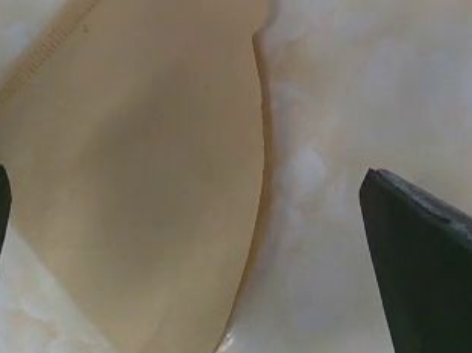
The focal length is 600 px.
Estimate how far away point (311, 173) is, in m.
0.179
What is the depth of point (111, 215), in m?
0.193
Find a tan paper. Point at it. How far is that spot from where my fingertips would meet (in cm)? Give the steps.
Where the fingertips would meet: pixel (185, 182), depth ≈ 14.9 cm
Tan paper: pixel (125, 128), depth ≈ 19.4 cm
Ahead = object depth - fingertip depth = 19.4 - 14.9 = 4.5 cm
Right of the fingertips ≈ -2.1 cm
Down from the fingertips ≈ -1.2 cm
Distance = sqrt(ahead^2 + right^2 + down^2) = sqrt(4.5^2 + (-2.1)^2 + (-1.2)^2) = 5.1 cm
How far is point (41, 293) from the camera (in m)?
0.196
